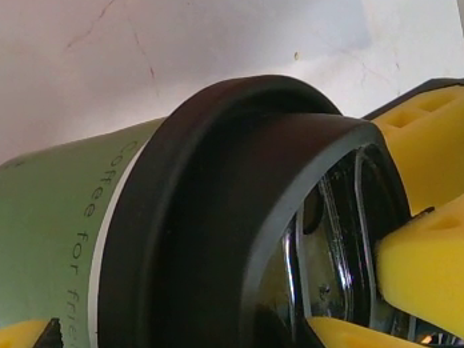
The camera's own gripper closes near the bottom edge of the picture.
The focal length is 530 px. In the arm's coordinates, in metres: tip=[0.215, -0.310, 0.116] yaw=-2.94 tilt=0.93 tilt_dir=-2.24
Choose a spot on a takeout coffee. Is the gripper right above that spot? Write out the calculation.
Takeout coffee: pixel (48, 246)
Where the gripper would land: (176, 345)
Offset right in the image ≈ -0.010 m
Offset up in the image ≈ 0.016 m
Image right, in the arm's axes = (cos(yaw), sin(yaw)) = (cos(-2.94), sin(-2.94)) = (-0.980, -0.200)
Image up, in the arm's axes = (-sin(yaw), cos(yaw)) = (0.200, -0.980)
Move = offset right × image right + offset up × image up = -0.010 × (-0.980, -0.200) + 0.016 × (0.200, -0.980) = (0.013, -0.014) m
New position = tip + move = (0.215, -0.310) + (0.013, -0.014) = (0.228, -0.324) m
Distance to move = √(0.013² + (-0.014)²) = 0.019 m
Lined up (within 0.02 m)? 0.019 < 0.02, so yes
